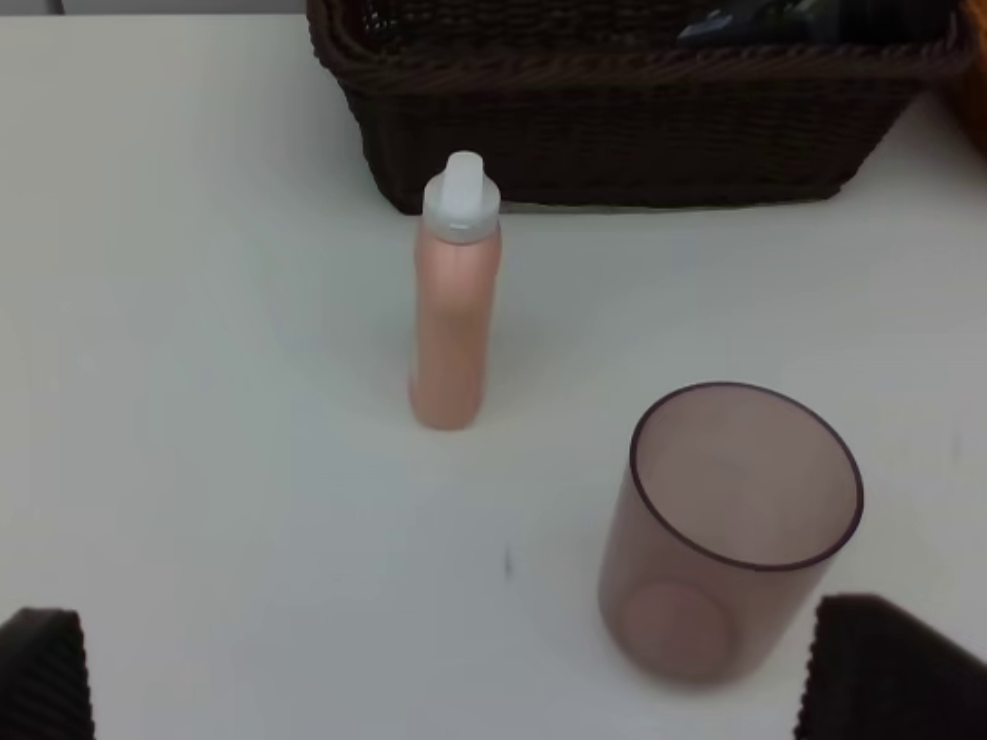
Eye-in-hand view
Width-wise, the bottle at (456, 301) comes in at three centimetres.
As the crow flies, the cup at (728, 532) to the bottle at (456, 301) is thirteen centimetres.
